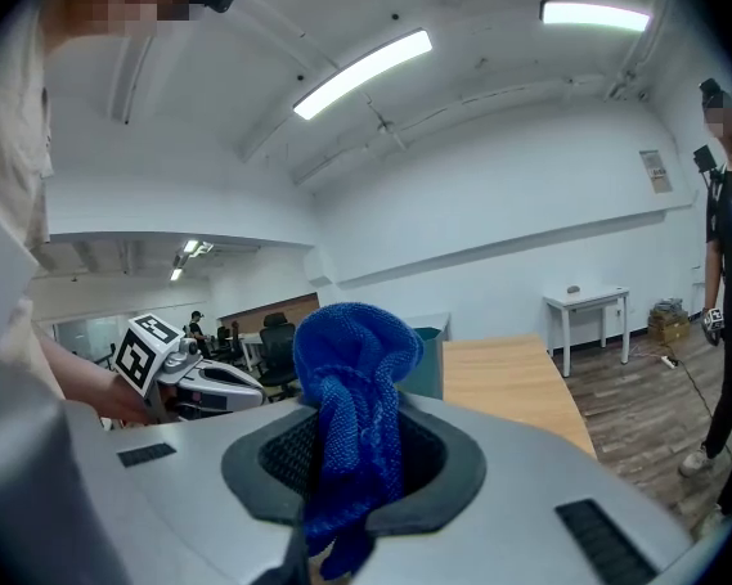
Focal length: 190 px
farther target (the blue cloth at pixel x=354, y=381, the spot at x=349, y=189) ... The spot at x=349, y=189.
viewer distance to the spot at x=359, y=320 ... 10 cm.
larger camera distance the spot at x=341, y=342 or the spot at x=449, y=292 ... The spot at x=449, y=292.
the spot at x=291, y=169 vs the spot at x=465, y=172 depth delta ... 59 cm.
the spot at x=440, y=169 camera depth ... 224 cm.
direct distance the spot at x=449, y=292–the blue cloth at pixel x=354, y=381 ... 265 cm.
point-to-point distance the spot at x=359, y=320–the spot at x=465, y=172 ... 281 cm.
